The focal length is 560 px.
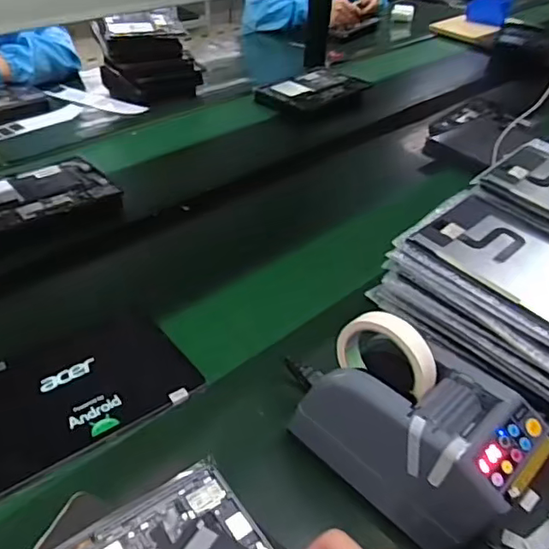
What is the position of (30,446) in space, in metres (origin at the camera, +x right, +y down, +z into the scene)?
(-0.254, 0.179, 0.558)

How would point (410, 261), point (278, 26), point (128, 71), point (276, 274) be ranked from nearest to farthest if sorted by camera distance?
point (410, 261) < point (276, 274) < point (128, 71) < point (278, 26)

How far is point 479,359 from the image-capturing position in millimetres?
674

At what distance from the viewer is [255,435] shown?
1.993 feet

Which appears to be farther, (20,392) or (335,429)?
(20,392)

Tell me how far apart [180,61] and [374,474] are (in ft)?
3.52

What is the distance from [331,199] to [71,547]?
2.664 ft

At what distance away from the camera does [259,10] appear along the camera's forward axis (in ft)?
6.05

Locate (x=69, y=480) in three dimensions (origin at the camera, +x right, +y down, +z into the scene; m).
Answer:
(-0.199, 0.199, 0.519)

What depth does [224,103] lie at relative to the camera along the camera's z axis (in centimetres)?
137.7

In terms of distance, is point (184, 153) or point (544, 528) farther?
point (184, 153)

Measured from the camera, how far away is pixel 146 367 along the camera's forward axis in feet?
2.13

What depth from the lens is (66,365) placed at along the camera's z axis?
647 mm

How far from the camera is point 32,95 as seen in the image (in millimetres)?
1268

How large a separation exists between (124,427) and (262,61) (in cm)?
160.0

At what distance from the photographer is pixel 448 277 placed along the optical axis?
2.177ft

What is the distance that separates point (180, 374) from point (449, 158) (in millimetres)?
850

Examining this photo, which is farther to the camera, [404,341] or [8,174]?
[8,174]

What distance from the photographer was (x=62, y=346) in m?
0.66

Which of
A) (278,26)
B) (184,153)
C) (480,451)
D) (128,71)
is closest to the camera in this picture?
(480,451)

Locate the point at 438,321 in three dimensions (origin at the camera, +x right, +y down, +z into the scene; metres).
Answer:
(0.203, 0.059, 0.694)

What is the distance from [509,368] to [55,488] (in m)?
0.51

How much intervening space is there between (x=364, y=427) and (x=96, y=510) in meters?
0.26
